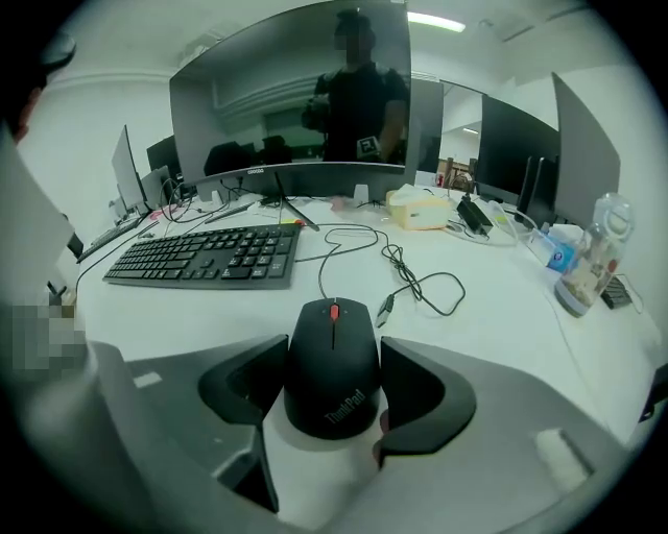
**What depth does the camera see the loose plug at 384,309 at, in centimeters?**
That's 13.2 cm.

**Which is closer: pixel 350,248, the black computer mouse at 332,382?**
The black computer mouse at 332,382 is closer.

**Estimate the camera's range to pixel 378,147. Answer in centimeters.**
Pixel 378,147 sits about 23.4 cm away.

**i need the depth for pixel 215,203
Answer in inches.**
I'd say 19.7 in.

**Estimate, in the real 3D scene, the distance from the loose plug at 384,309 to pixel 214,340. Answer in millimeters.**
Estimated: 152 mm.

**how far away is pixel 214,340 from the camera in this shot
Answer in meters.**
0.107 m or so.

